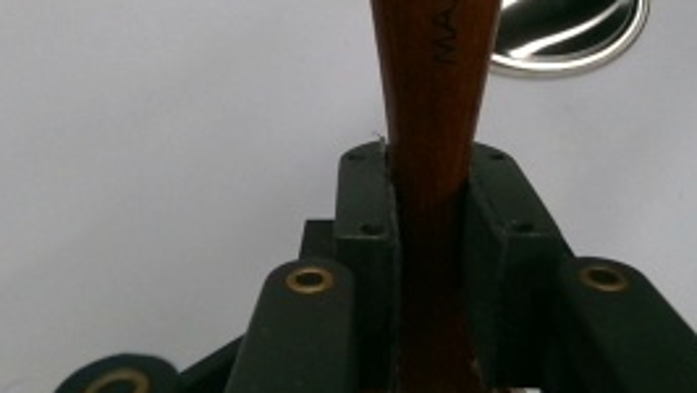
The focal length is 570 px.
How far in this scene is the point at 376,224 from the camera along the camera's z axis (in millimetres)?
80

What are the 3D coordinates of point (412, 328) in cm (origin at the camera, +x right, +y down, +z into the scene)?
(1.1, 2.2, 9.8)

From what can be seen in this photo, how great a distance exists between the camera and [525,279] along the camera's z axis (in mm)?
77

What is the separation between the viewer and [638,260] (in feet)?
0.775

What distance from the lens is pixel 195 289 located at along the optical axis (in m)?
0.226

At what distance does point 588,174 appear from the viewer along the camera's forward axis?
25.3 centimetres

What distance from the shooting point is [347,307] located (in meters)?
0.067

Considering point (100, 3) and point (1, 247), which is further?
point (100, 3)

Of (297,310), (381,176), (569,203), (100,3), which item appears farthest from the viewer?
(100,3)

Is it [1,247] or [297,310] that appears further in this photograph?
[1,247]

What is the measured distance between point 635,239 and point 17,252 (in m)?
0.254

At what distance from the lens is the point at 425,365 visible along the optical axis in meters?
0.098

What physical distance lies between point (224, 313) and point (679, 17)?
0.907 feet

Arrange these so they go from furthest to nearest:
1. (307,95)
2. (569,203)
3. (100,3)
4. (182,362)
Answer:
(100,3) > (307,95) > (569,203) > (182,362)

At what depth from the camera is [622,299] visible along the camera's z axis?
0.219 feet

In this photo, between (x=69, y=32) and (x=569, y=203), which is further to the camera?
(x=69, y=32)

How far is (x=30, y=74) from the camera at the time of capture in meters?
0.267

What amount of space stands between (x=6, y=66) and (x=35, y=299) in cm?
11.9

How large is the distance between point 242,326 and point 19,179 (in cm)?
11.7

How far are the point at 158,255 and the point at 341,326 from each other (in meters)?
0.184

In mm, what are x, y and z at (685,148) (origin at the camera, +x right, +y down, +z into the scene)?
(157, -23, 260)

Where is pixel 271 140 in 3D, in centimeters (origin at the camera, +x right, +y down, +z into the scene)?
(-3.5, -2.5, 25.6)

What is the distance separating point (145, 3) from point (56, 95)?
0.216ft
